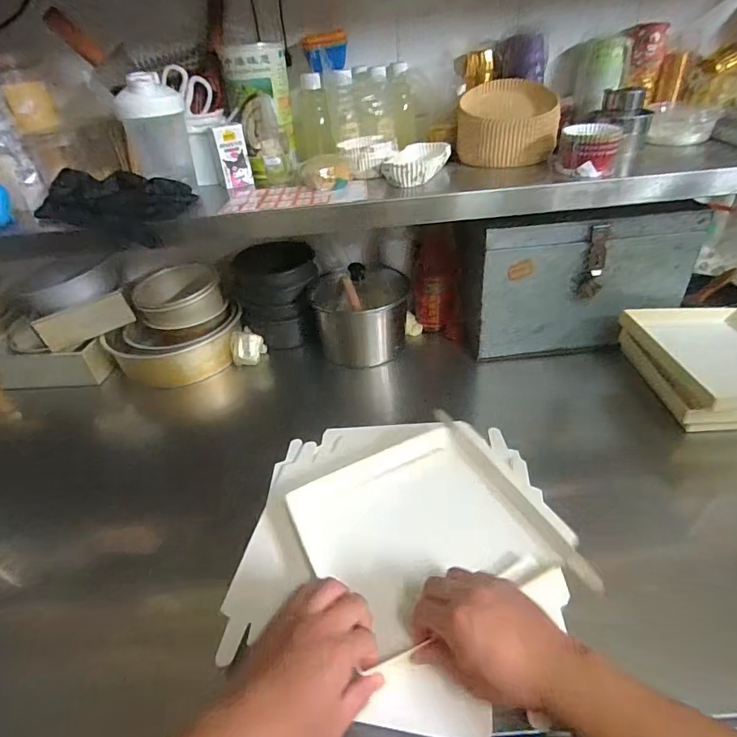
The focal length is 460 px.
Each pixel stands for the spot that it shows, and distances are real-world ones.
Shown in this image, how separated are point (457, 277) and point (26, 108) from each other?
2.531 ft

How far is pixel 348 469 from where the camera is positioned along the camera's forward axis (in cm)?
57.6

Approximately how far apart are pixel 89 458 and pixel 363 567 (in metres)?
0.954

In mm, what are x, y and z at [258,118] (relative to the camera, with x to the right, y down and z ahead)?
(-171, -388, 715)

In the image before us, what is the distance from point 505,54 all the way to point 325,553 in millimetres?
792

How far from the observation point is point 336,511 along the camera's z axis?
552 mm

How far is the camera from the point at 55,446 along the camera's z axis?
1.099m

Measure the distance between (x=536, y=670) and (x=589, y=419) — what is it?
656mm

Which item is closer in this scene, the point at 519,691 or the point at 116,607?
the point at 519,691

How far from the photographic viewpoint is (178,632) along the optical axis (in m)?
1.374

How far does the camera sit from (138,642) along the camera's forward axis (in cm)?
132.5

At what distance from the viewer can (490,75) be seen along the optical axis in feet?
2.459

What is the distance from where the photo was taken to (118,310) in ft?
3.063

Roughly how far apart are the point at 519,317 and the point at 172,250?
2.283 feet

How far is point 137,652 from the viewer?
51.89 inches

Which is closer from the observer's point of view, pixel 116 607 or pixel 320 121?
pixel 320 121

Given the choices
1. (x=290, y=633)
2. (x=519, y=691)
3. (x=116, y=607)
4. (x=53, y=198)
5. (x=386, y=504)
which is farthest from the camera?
(x=116, y=607)

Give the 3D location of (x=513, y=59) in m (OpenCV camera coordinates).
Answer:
(0.232, -0.495, 0.736)

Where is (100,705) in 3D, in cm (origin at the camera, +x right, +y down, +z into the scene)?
(-72.6, 91.3, 124.7)

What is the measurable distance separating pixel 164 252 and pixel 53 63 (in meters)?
0.336

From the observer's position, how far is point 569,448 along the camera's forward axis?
0.952 metres

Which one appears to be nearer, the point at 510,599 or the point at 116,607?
the point at 510,599

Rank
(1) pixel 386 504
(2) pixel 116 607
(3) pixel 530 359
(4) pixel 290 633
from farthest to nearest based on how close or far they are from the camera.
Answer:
(2) pixel 116 607, (3) pixel 530 359, (1) pixel 386 504, (4) pixel 290 633
